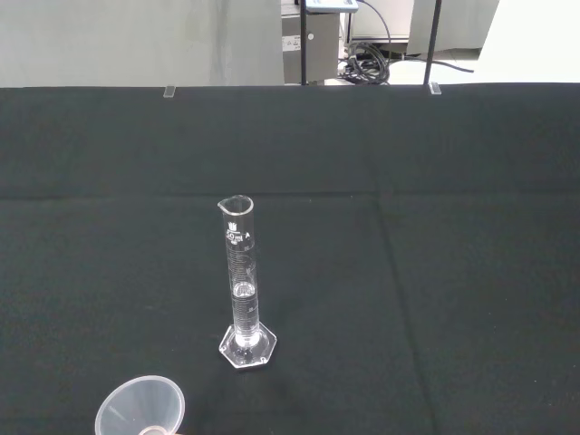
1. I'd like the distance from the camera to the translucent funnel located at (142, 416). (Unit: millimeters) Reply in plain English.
In this image, the depth of the translucent funnel located at (142, 416) is roughly 424 mm.
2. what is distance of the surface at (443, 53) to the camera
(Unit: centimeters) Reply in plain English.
The estimated depth of the surface at (443, 53) from the camera is 266.8 cm.
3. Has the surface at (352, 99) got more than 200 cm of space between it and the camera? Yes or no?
no
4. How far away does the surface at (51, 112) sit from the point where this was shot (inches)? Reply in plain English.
The depth of the surface at (51, 112) is 38.4 in.
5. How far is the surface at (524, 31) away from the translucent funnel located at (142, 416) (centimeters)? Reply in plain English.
Between the surface at (524, 31) and the translucent funnel located at (142, 416), the distance is 163.8 cm.
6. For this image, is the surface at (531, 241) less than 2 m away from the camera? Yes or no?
yes
